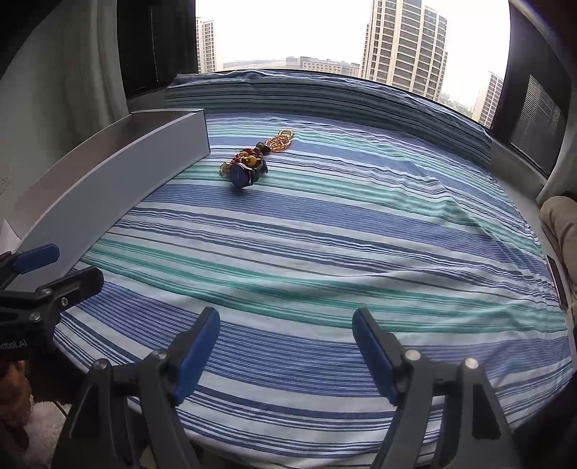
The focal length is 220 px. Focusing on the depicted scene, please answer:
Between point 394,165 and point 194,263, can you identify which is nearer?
point 194,263

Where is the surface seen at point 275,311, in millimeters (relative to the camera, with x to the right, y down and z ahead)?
(-10, 59, 205)

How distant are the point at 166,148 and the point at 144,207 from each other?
109mm

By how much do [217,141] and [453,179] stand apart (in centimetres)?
57.1

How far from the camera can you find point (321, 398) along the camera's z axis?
154 mm

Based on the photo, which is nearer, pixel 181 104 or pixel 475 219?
pixel 475 219

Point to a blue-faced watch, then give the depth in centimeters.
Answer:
(241, 176), 31.4 centimeters

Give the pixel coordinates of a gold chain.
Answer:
[281,139]

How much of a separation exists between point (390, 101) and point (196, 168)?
58.9 cm

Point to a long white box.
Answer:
[108, 180]

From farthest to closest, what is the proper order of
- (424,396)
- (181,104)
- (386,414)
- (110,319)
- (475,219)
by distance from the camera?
(181,104) → (475,219) → (110,319) → (386,414) → (424,396)

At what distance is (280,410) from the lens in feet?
0.482

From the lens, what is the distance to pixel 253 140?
1.456ft

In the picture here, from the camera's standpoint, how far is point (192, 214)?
28.3cm

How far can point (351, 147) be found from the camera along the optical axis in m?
0.446

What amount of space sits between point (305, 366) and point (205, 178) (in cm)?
31.8

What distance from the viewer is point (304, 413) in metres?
0.146

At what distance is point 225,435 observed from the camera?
127 mm

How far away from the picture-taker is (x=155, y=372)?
0.199 ft

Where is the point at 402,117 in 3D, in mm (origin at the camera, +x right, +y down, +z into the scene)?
(363, -410, 531)
